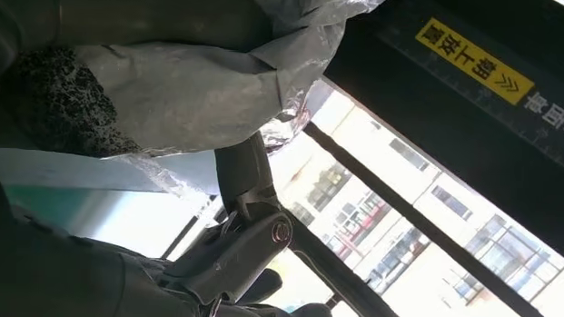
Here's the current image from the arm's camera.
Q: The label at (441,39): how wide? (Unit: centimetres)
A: 2.1 centimetres
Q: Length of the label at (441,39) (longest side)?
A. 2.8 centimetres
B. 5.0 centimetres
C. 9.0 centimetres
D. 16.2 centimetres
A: C
